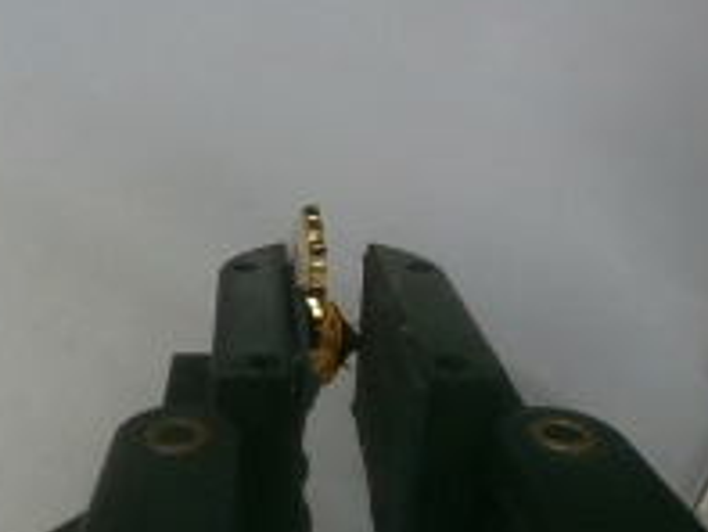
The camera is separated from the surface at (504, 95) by 19.0 cm.
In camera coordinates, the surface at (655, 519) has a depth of 6.3 cm.
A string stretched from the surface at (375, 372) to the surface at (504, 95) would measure 11.4 cm.
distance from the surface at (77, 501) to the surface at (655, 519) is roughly 10.7 cm
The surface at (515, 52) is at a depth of 19.7 cm.
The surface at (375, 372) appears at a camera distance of 9.5 cm.
